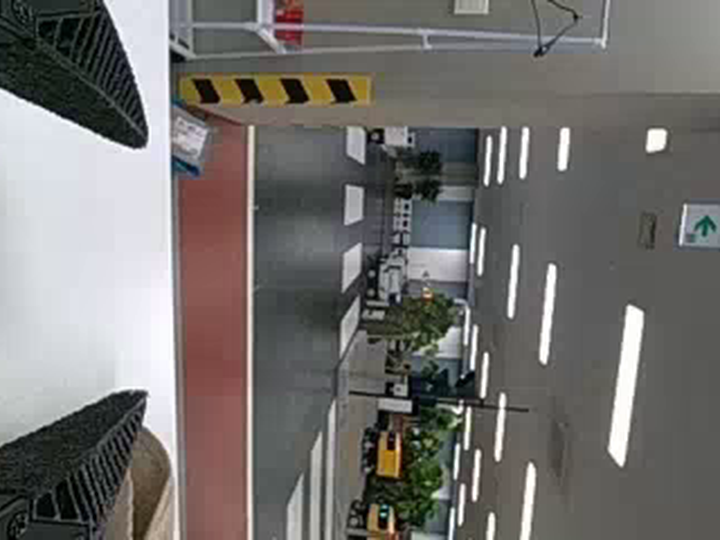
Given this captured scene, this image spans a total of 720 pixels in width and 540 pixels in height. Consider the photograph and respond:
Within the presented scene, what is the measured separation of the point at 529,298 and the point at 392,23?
620.1cm

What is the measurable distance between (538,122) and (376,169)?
7798mm

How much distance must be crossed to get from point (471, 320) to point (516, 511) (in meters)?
5.285

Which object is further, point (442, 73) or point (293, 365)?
point (293, 365)

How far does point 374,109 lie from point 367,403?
27.465 feet

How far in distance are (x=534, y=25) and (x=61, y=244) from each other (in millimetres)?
1892

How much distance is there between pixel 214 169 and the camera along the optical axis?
8.312 ft

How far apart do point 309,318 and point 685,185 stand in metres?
3.269

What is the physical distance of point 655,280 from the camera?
138.78 inches

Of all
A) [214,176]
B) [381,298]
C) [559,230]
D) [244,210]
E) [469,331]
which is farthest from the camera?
[469,331]

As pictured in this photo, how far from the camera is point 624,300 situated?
4.049 meters

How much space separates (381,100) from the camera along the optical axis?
75.41 inches

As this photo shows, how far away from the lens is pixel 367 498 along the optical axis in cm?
903.0

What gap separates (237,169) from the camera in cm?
283.0

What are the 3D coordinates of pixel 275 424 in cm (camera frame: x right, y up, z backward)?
(-68.5, -124.7, -391.9)

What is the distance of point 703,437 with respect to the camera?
286.4cm

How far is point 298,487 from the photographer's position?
4691mm

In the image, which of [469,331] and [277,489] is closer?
[277,489]

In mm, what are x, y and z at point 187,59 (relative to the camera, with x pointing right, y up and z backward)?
(-692, 847, -1919)

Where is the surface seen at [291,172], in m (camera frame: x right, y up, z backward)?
(-0.558, 0.794, -3.930)

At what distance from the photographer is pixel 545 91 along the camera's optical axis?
1789 millimetres

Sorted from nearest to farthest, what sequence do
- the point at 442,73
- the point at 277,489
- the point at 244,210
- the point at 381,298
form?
the point at 442,73, the point at 244,210, the point at 277,489, the point at 381,298

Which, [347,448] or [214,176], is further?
[347,448]
